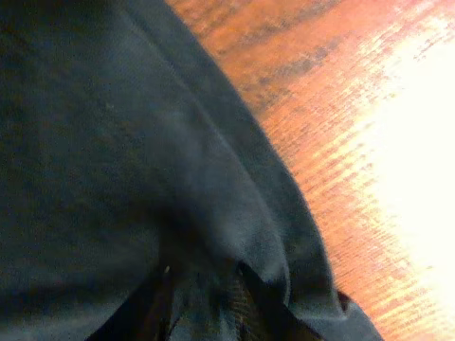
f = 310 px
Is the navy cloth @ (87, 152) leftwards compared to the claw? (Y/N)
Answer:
Y
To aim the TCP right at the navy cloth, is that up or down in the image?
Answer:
Up
